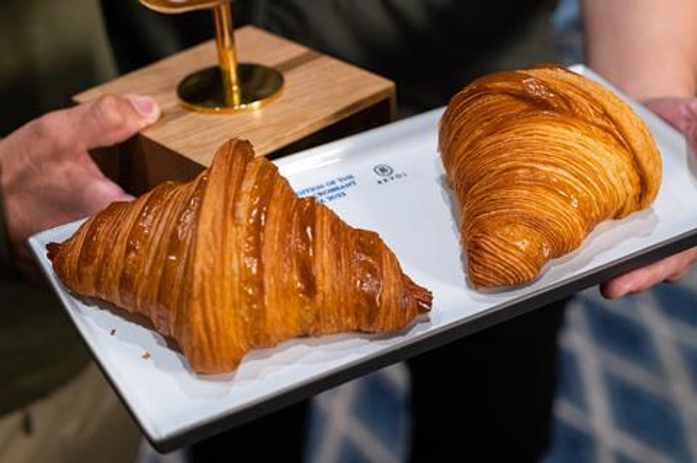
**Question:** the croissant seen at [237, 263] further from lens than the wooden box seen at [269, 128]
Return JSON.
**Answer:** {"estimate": false}

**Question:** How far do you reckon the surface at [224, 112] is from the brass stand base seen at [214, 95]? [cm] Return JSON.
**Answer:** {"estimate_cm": 2.2}

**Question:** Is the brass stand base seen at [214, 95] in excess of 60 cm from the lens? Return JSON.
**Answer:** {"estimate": true}

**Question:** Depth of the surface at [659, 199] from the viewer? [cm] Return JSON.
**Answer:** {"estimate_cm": 71.2}

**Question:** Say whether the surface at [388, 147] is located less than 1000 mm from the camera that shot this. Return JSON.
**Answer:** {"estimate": true}

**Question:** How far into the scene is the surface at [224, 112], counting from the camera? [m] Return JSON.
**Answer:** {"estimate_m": 0.768}

